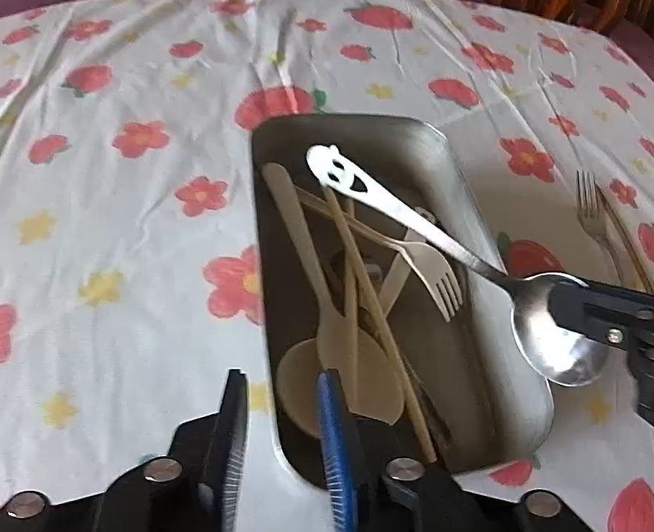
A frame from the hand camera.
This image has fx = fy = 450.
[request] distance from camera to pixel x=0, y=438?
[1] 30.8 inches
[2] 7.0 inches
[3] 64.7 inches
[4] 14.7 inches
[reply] 2
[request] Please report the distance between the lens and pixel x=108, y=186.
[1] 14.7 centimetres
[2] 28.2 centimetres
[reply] 2
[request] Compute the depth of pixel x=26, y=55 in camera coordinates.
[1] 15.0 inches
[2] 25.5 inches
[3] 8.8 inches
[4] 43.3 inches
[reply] 1
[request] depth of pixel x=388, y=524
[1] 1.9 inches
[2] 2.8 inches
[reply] 2
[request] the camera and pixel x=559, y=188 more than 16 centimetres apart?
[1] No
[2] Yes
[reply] 2
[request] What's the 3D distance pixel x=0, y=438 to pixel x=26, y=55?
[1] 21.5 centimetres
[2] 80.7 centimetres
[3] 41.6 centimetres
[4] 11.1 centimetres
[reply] 3
